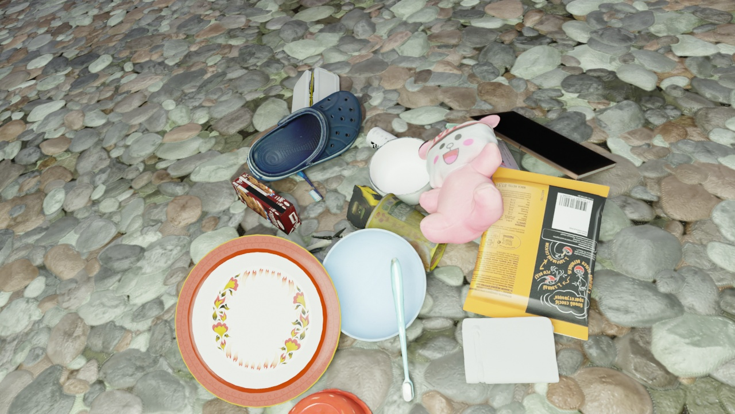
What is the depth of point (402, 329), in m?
0.668
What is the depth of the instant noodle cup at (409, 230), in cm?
79.4
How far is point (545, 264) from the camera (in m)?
0.713
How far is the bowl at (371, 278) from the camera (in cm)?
73.8
